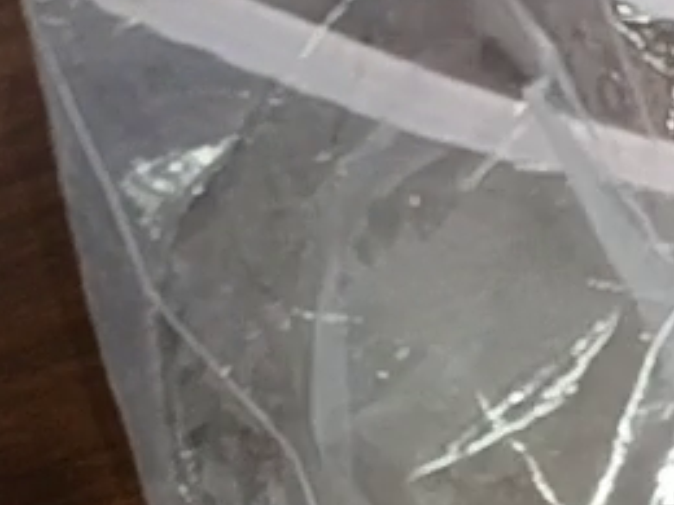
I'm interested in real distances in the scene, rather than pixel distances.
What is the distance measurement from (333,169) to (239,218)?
2.2cm

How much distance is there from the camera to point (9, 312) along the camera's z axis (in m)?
0.17

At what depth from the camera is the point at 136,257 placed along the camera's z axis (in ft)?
0.57

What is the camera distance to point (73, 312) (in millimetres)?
177

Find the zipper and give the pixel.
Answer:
(478, 91)

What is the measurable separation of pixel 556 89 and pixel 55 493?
0.14m

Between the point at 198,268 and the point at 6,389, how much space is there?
0.158 ft

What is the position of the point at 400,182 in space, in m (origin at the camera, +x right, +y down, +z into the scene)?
(0.013, -0.015, 0.180)

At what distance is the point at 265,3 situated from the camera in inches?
7.30

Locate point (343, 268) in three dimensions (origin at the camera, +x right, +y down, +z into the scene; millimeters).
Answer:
(1, 3, 177)

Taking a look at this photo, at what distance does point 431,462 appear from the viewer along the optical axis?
171 millimetres

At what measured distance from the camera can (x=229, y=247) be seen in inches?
6.94

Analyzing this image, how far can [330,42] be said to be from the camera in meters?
0.18

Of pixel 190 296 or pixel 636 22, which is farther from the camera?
pixel 636 22

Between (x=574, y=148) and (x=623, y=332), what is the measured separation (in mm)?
42

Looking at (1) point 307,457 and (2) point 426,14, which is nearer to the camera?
(1) point 307,457

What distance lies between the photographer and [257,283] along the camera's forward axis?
0.576 ft
